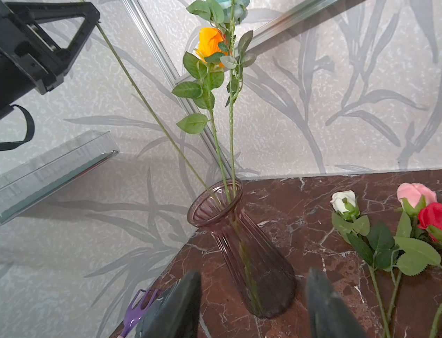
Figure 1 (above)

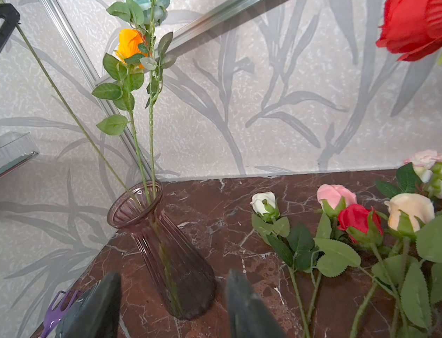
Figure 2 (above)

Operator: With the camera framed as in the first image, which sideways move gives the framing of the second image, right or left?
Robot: right
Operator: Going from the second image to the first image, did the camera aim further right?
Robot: no
